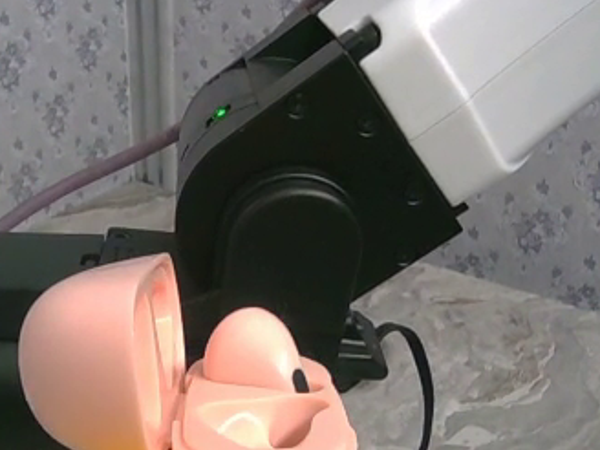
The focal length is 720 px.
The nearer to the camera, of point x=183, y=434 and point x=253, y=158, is point x=183, y=434.
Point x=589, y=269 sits 0.733 m from the camera.
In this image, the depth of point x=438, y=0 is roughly 0.157 m.
